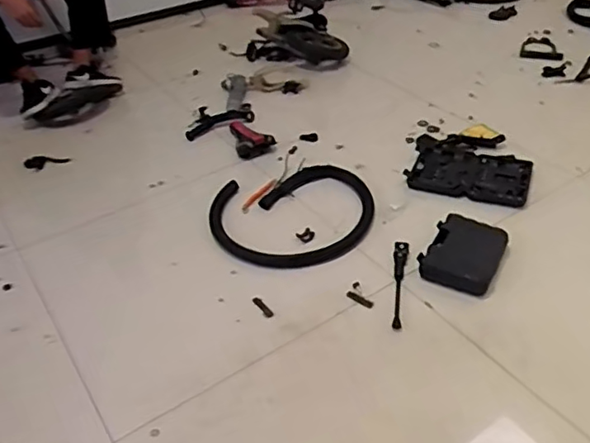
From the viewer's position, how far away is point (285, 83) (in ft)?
8.066

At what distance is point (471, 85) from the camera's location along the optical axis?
2.486 m

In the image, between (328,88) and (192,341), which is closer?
(192,341)

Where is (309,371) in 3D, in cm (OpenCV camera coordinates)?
(3.4, 34.5, 136.6)

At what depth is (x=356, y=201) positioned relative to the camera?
1.837 m

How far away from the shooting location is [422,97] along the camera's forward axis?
238.4cm

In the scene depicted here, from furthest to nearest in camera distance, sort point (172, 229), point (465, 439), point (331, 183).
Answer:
point (331, 183), point (172, 229), point (465, 439)

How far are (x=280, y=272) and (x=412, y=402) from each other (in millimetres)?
512

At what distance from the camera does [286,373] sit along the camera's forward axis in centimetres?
135.6

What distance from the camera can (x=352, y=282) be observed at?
5.120ft

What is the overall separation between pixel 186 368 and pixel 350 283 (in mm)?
472

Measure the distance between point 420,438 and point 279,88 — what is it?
64.41 inches

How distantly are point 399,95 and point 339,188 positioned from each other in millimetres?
722

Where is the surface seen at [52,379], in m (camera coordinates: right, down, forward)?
(-0.536, 0.349, 1.337)

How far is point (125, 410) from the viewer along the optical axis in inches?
49.81

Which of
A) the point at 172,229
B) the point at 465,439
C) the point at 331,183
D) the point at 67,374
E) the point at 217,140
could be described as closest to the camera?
the point at 465,439

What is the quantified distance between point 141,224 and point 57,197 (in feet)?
1.078

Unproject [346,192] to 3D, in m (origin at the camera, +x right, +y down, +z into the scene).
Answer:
(0.163, -0.093, 1.880)

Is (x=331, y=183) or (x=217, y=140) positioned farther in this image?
(x=217, y=140)

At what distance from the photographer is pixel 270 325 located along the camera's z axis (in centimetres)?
148.1

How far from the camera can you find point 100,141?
2098 millimetres

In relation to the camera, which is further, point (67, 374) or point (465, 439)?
point (67, 374)

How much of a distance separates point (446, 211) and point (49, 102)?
1.411m
